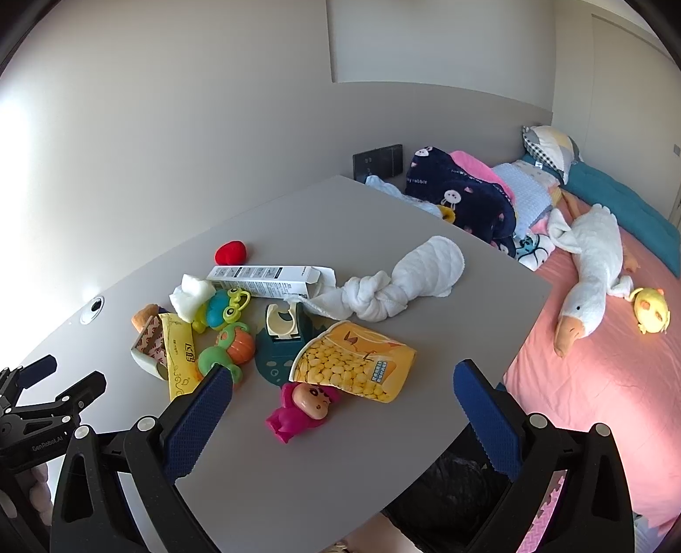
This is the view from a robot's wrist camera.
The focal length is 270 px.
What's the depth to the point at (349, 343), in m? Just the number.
0.229
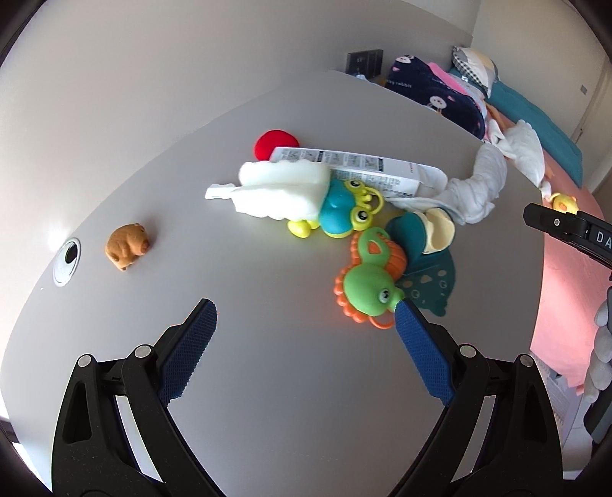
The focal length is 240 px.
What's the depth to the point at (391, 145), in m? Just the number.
0.273
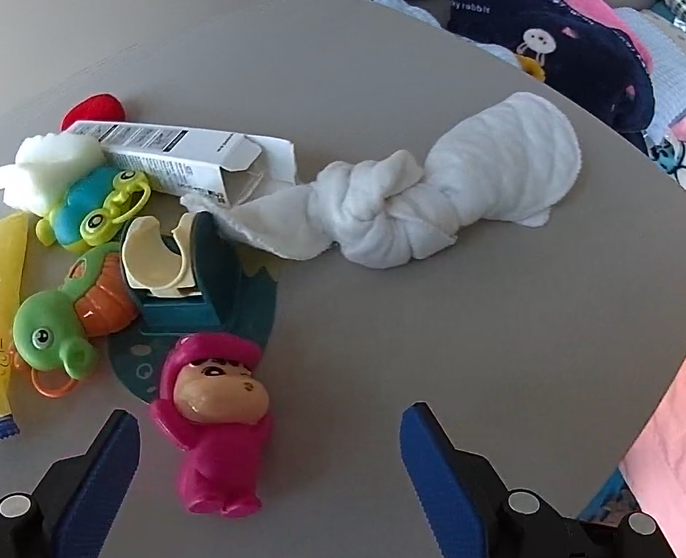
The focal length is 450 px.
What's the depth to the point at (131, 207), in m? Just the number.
0.207
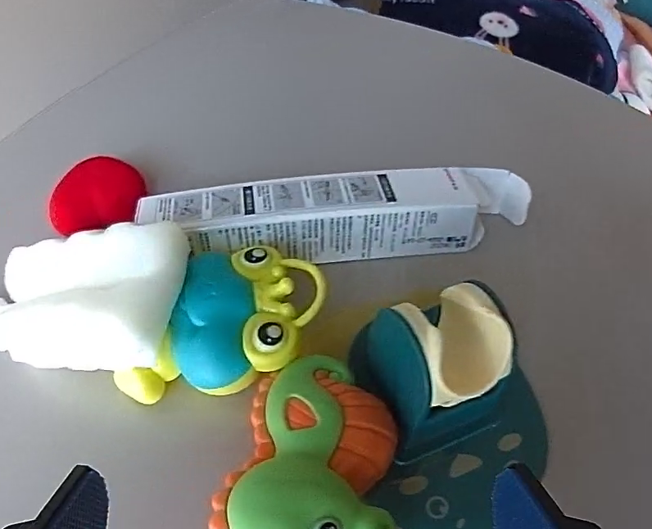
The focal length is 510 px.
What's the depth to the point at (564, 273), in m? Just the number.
0.215
